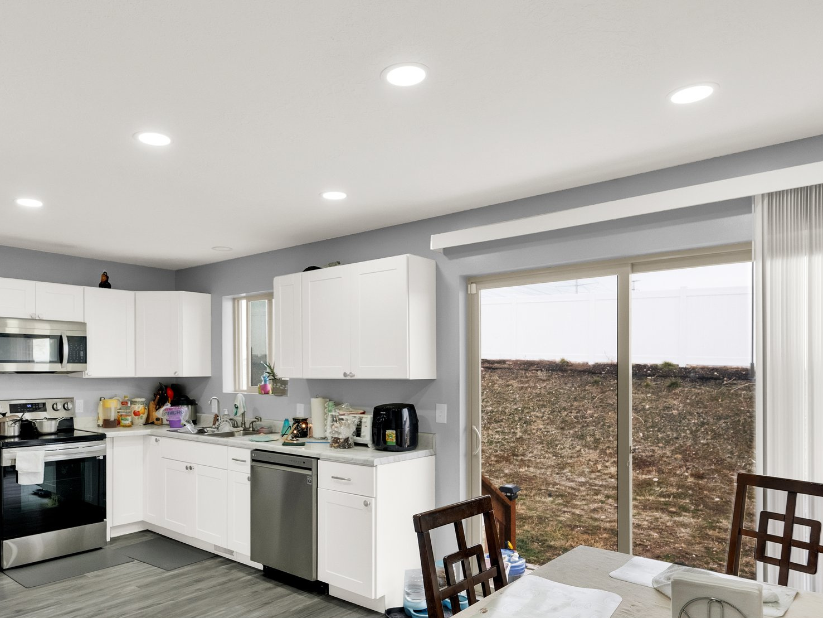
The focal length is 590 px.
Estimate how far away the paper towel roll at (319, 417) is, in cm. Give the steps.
Edges: (320, 397), (319, 438)
Real span: about 31.4 cm
Span in pixels = sqrt((320 - 319)^2 + (438 - 397)^2) = 41 px
Distance from the camera = focal length * real span / span in pixels = 590 * 31.4 / 41 = 451.9 cm
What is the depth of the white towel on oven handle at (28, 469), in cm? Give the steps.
Edges: (30, 449), (30, 484)
Real span: about 25.6 cm
Span in pixels = 484 - 449 = 35 px
Distance from the camera = focal length * real span / span in pixels = 590 * 25.6 / 35 = 431.5 cm
